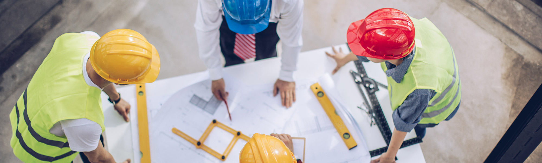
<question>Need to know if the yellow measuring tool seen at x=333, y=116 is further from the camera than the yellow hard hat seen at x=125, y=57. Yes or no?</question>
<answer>yes</answer>
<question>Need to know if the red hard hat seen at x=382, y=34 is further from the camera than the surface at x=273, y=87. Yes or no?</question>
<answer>no</answer>
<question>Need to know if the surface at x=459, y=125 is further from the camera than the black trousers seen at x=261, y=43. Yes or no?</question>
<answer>yes</answer>
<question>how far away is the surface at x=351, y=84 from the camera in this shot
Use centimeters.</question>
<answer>195.8 centimeters</answer>
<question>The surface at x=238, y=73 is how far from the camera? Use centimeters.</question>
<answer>196.6 centimeters</answer>
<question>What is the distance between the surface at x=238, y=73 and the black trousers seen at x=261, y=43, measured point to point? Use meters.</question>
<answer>0.241 meters</answer>
